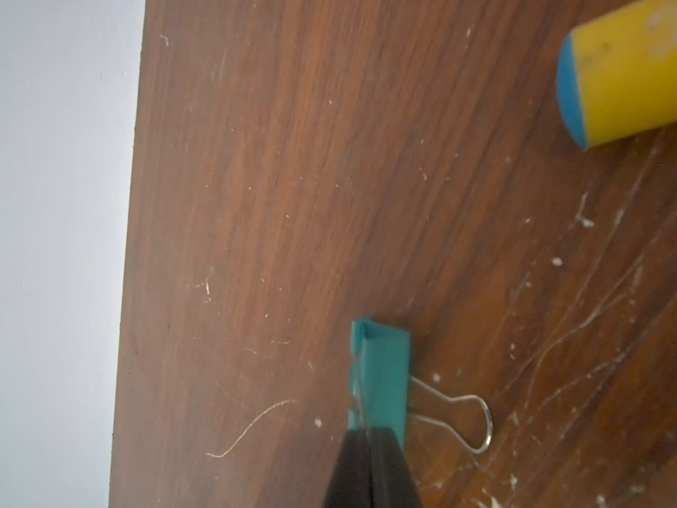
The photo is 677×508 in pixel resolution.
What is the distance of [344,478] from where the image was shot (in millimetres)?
72

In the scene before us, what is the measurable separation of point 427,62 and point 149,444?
43.8cm

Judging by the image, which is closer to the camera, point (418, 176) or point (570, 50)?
point (570, 50)

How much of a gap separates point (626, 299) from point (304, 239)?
0.135 m

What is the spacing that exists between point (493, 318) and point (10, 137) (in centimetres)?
41.6

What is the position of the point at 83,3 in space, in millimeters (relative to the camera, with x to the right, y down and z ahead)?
(-221, -203, 300)

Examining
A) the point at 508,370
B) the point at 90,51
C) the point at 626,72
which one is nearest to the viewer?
the point at 626,72

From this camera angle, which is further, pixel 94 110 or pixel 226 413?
pixel 94 110

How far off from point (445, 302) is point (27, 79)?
15.38 inches

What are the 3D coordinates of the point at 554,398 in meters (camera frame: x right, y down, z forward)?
(0.068, 0.042, 0.099)

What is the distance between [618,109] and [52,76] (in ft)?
1.358

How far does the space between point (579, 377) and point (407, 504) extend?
0.220 ft

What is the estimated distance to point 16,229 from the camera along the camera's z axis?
0.340 m

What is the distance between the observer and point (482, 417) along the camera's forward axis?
11.4 cm

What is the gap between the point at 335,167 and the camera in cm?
16.2

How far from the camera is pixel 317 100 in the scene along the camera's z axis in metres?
0.169

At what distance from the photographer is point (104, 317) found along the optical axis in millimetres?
429

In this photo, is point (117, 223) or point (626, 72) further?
point (117, 223)

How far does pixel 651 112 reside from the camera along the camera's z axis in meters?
0.070

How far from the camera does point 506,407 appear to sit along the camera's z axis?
109 millimetres

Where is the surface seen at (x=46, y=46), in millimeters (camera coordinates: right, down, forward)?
(-251, -167, 298)

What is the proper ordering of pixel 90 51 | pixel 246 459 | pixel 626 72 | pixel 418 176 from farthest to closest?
pixel 90 51 → pixel 246 459 → pixel 418 176 → pixel 626 72

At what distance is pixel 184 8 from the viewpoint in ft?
0.904
